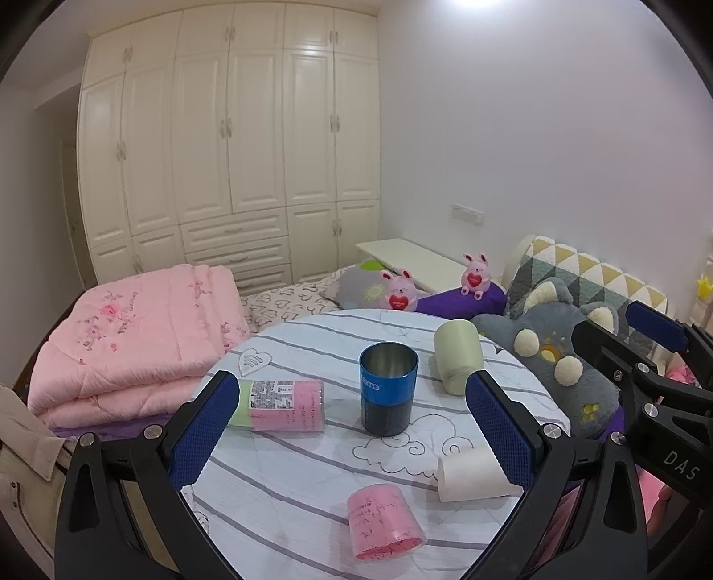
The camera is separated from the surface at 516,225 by 1113 mm.
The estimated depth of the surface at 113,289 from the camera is 1008 mm.
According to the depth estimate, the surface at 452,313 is 870 mm from the camera.
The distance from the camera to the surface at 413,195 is 1785 mm.
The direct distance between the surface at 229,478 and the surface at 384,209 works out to 2146 mm.
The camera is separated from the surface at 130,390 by 607 mm.
